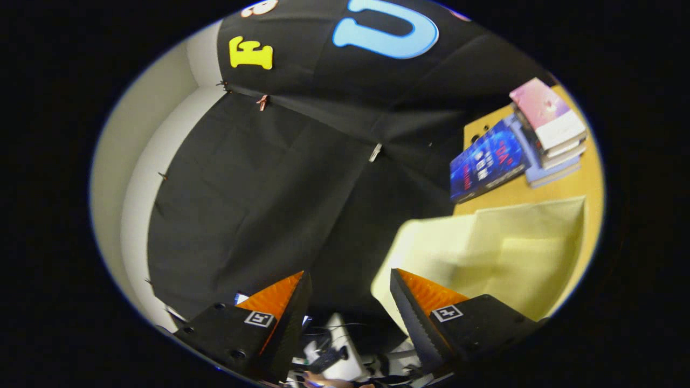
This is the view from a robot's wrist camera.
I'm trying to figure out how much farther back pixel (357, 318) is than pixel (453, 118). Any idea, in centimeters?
Around 13.0 centimetres
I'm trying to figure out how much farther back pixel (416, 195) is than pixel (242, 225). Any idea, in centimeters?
Around 17.4 centimetres
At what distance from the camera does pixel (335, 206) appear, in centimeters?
Around 76.6 centimetres
